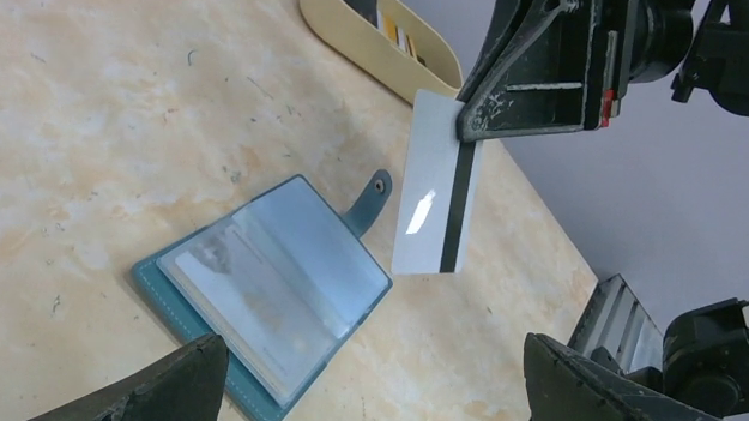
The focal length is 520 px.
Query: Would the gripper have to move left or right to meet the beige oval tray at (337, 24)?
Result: Left.
